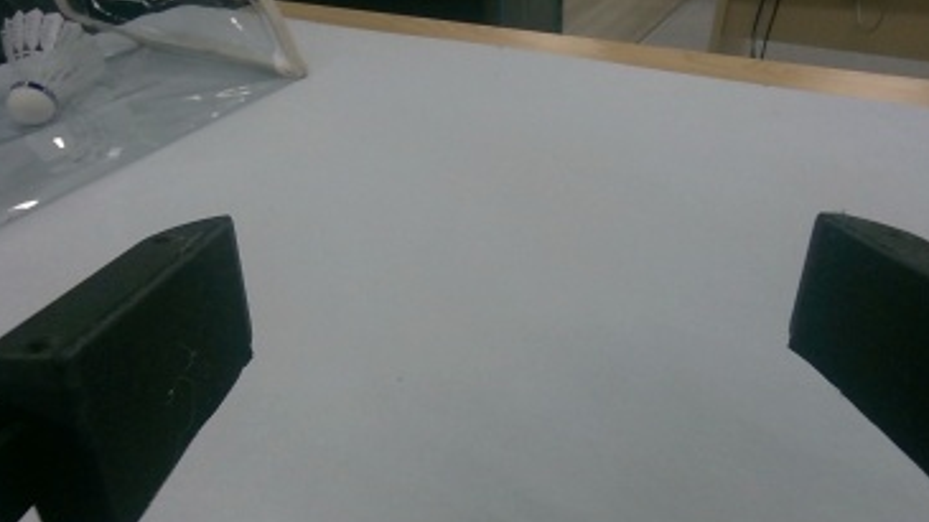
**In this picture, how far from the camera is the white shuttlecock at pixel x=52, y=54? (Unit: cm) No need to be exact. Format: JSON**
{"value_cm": 39}

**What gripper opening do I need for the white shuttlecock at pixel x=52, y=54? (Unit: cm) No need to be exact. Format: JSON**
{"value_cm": 7}

